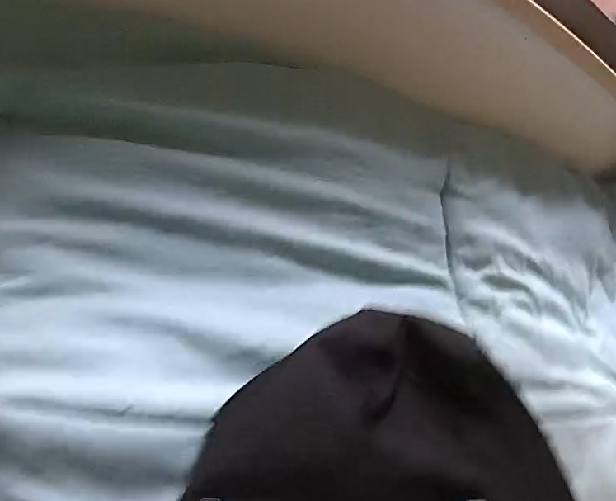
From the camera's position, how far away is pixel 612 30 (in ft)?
1.830

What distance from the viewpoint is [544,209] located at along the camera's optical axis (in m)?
0.457

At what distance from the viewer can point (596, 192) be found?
558mm

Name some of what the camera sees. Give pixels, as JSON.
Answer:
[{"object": "black hooded garment", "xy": [383, 439]}]

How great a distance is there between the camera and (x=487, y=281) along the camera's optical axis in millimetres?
343

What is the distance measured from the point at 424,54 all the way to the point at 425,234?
0.180 m

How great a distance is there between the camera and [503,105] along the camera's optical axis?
47.0cm

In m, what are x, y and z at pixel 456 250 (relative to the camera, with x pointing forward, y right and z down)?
(0.341, 0.103, -0.002)

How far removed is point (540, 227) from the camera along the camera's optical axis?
43.2cm

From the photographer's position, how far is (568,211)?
487mm

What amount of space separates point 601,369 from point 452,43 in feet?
1.021

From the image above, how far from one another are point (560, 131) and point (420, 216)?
299 mm

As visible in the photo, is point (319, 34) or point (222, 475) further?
point (319, 34)

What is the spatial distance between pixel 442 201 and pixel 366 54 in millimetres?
140

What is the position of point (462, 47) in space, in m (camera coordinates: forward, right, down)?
(0.407, 0.129, -0.187)

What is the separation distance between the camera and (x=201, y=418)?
0.178 metres

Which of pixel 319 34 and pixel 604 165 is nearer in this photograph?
pixel 319 34
